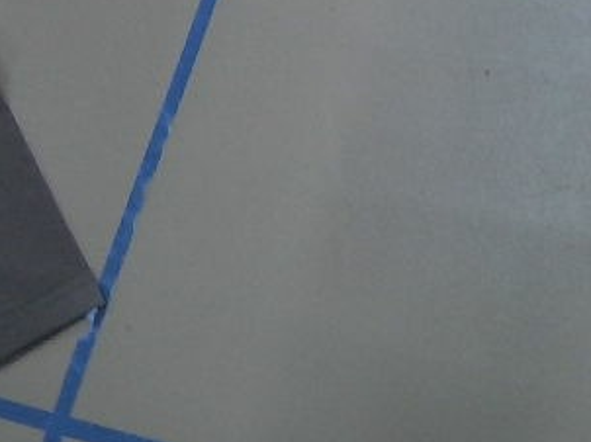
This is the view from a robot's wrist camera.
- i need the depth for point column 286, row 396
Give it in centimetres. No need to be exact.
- ~47 cm
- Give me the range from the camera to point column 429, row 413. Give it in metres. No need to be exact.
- ~0.45 m
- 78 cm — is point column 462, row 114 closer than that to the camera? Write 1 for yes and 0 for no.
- 1
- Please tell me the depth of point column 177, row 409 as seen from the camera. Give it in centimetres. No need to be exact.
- ~48 cm
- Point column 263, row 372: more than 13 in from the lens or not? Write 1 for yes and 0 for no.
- 1
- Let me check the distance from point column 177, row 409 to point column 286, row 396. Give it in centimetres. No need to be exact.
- ~6 cm
